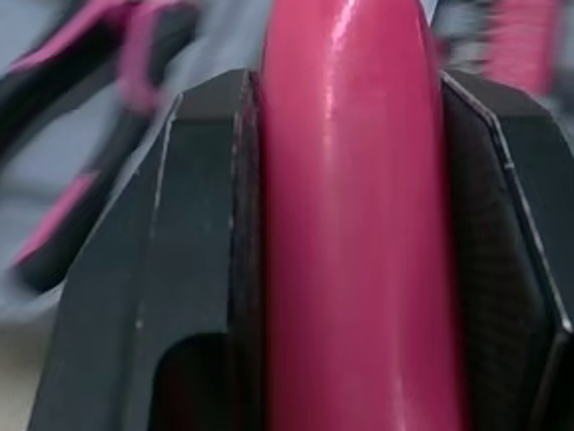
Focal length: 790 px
Of the surface at (347,4) and the surface at (80,356), the one with the larger depth is the surface at (347,4).
Of the surface at (62,14) and the surface at (160,186), nearest the camera position is the surface at (160,186).
The surface at (439,168) is at a depth of 7.9cm.
Seen from the camera, the surface at (256,190) lies at a depth of 7.5cm.
